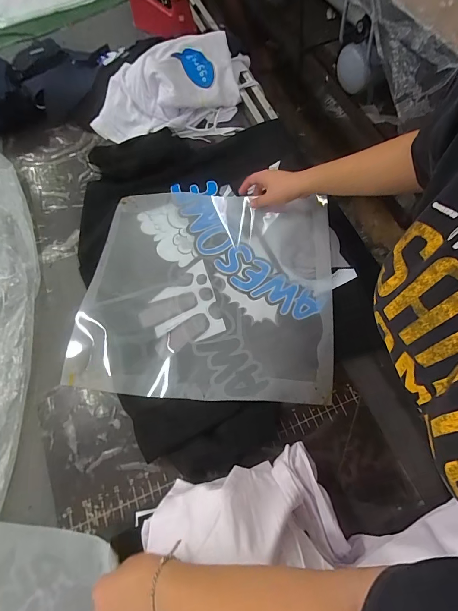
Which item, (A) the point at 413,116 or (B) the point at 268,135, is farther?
(A) the point at 413,116

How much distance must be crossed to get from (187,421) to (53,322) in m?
0.36

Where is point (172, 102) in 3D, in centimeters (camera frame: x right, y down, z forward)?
(-12.6, -46.6, 77.5)

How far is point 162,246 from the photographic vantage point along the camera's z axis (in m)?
0.72

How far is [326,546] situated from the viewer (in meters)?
0.46

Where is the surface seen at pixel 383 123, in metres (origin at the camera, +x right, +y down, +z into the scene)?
(0.947, -1.111, 1.966)

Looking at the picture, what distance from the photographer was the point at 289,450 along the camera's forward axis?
0.52 metres

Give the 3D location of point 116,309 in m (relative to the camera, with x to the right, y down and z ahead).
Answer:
(-0.208, 0.005, 0.659)

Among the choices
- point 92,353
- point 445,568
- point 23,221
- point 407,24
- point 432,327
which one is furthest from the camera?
point 407,24

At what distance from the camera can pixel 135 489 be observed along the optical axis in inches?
22.05

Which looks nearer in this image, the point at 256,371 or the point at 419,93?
the point at 256,371

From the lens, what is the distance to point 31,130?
85.9 cm

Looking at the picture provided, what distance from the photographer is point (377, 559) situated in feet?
1.39

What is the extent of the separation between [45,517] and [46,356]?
0.28 meters

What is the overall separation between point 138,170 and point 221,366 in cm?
49.8

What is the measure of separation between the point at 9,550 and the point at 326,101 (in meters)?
2.31

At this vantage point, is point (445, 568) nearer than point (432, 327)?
Yes

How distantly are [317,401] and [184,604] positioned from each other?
30.5 centimetres

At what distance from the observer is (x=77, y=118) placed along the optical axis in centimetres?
87.7

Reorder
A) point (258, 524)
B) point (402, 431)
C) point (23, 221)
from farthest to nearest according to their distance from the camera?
1. point (23, 221)
2. point (402, 431)
3. point (258, 524)

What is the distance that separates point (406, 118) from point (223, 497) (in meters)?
1.27

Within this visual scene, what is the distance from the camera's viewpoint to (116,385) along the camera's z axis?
61.1 centimetres

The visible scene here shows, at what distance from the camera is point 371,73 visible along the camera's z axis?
5.971 ft
